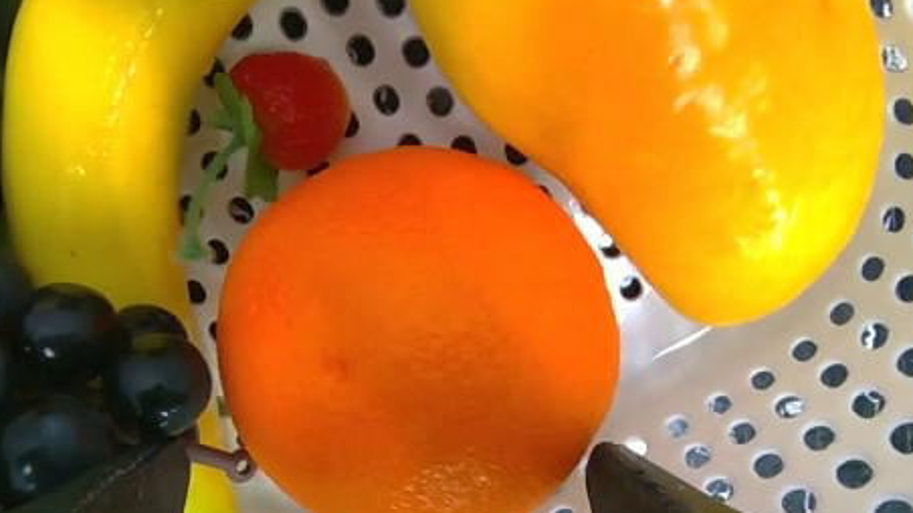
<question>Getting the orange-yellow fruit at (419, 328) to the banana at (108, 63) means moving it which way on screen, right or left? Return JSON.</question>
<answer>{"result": "left"}</answer>
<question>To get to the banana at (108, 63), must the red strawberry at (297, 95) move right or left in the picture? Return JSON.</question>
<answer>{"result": "left"}</answer>
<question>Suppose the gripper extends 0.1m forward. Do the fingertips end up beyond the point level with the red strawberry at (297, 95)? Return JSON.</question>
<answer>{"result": true}</answer>
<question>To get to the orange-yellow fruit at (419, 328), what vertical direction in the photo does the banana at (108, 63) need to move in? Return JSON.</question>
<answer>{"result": "down"}</answer>
